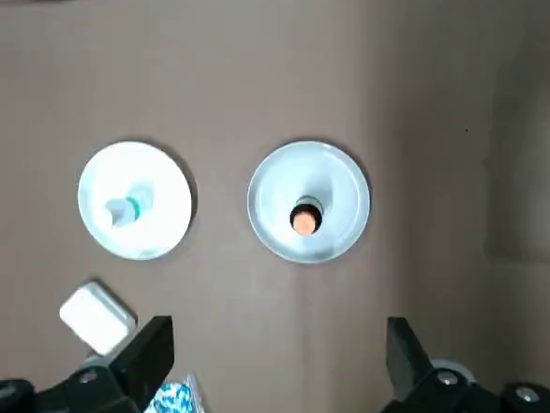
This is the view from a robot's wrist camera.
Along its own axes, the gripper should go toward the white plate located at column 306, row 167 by 0.9 cm right and 5.7 cm up.
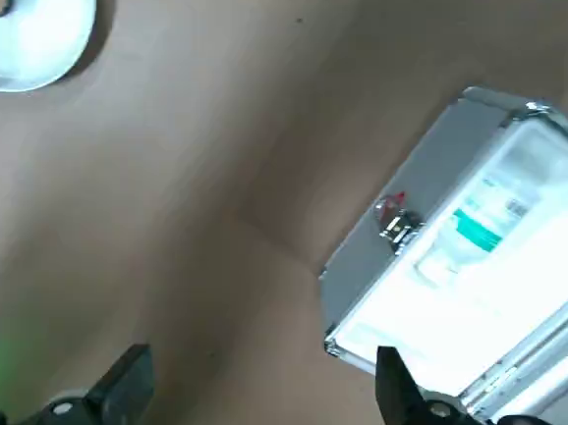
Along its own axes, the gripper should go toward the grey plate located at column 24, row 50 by 22.8 cm left and 18.4 cm up.
